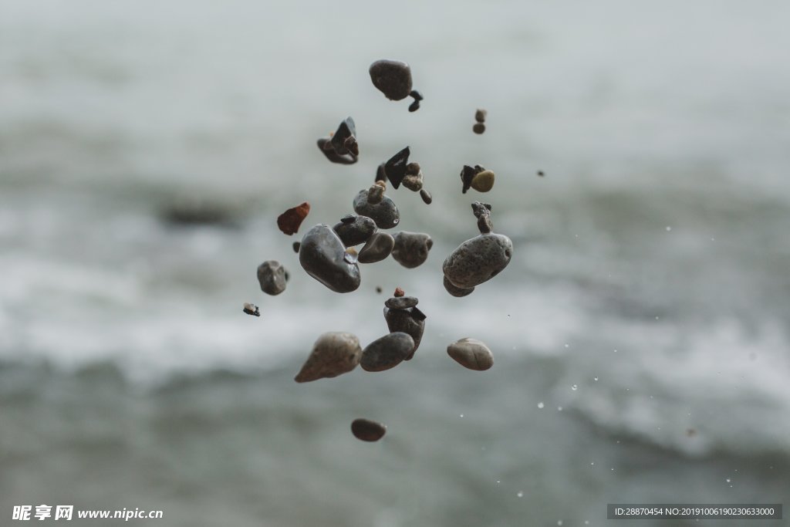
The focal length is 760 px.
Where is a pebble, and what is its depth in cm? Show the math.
Location: (328, 260)
Endpoints: (307, 231), (351, 291)
Apparent size = sqrt((351 - 307)**2 + (291 - 231)**2) = 74 px
Physical size ~ 3.1 cm
Depth = focal length * physical size / apparent size = 760 * 3.1 / 74 = 31.8 cm
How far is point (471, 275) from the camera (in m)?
0.330
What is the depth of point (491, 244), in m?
0.326
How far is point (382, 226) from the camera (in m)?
0.346
